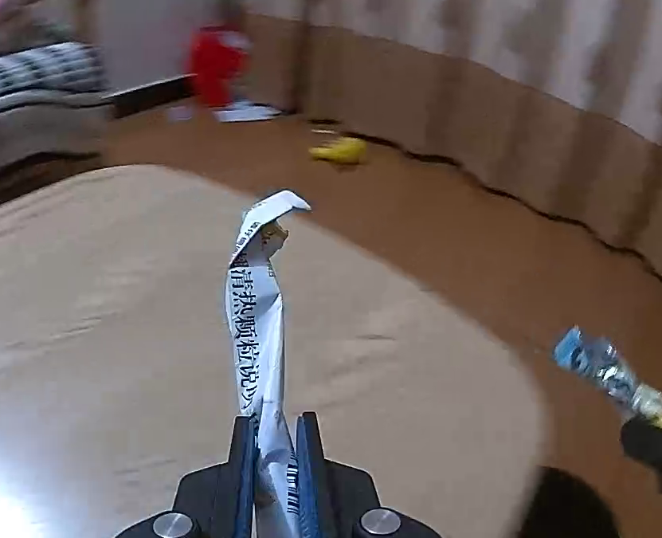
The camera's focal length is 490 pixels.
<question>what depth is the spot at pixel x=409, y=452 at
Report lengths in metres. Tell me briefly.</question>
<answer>0.272 m from the camera.</answer>
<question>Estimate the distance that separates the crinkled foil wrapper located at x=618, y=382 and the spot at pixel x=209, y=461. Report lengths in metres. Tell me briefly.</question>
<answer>0.213 m or so.</answer>
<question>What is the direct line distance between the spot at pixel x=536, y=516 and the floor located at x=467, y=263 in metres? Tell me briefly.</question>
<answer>Straight line: 0.828 m.</answer>
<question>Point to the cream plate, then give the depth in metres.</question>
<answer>I don't see any cream plate in this image.</answer>
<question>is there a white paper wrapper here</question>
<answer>yes</answer>
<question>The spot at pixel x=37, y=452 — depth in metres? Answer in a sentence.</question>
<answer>It's roughly 0.223 m from the lens.</answer>
